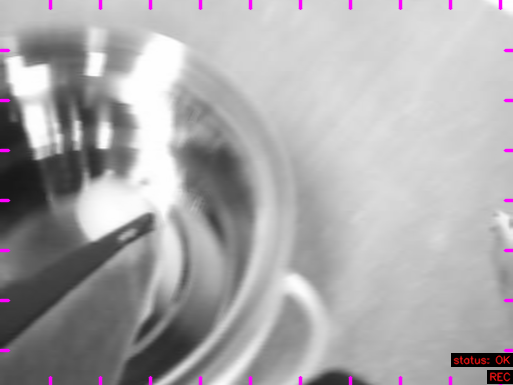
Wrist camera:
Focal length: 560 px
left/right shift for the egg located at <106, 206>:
5.9 inches left
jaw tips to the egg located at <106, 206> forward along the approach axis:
8.7 inches
